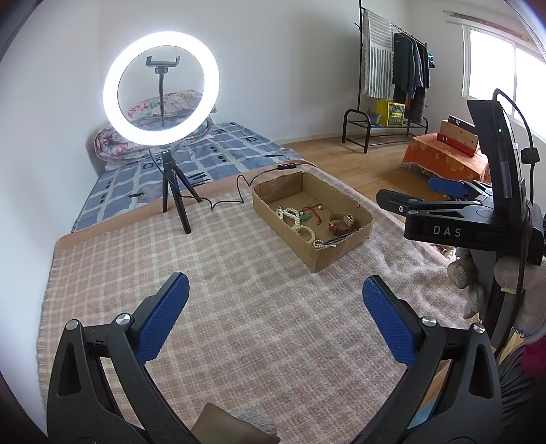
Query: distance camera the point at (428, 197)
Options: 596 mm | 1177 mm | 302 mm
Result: 1177 mm
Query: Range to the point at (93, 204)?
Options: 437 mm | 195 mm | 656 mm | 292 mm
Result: 656 mm
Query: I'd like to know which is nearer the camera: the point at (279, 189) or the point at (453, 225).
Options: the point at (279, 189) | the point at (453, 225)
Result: the point at (453, 225)
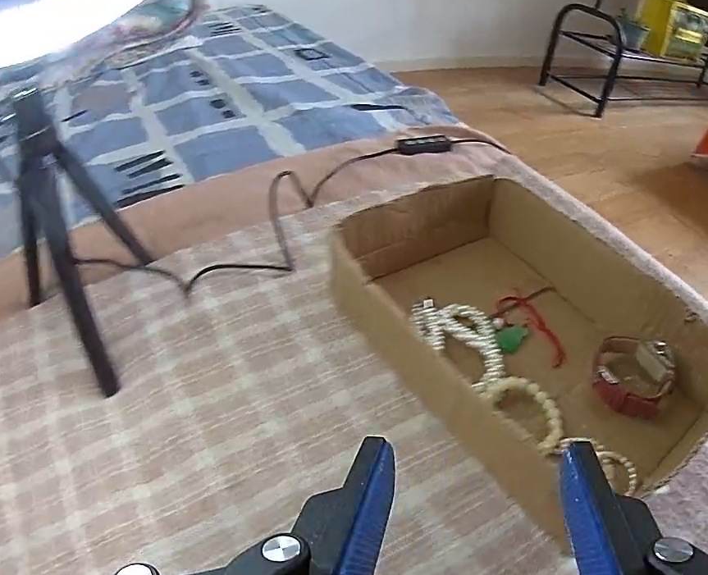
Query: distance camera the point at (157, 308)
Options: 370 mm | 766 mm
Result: 370 mm
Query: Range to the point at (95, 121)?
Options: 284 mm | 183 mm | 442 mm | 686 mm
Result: 686 mm
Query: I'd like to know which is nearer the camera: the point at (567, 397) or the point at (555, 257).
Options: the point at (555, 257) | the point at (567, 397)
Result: the point at (567, 397)
